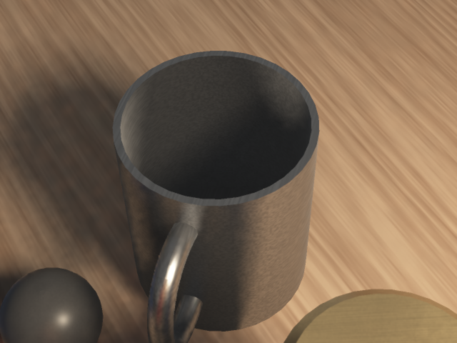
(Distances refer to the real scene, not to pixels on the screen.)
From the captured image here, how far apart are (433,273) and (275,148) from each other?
94mm

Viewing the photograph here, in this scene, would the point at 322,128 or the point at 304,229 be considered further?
the point at 322,128

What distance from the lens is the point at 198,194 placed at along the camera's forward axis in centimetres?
43.0

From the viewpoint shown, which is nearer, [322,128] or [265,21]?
[322,128]

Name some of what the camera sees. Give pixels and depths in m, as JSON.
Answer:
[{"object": "ball", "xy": [51, 309], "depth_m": 0.348}]

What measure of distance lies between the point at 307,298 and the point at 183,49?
0.570 feet

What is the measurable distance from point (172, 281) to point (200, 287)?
4.8cm

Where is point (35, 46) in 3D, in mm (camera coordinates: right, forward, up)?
(-111, 502, 72)

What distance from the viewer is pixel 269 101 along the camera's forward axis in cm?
37.2

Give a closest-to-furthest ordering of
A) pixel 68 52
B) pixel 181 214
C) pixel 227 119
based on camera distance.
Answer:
pixel 181 214 < pixel 227 119 < pixel 68 52

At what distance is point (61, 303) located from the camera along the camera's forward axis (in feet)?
1.149

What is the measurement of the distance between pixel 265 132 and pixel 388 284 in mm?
90

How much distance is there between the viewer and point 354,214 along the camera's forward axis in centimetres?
42.6

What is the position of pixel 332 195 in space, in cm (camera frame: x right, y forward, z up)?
(5.1, 43.3, -1.2)

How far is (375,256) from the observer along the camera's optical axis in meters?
0.411

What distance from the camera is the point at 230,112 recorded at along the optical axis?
1.273ft

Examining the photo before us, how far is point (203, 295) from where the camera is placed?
0.364 meters

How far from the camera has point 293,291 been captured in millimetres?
394
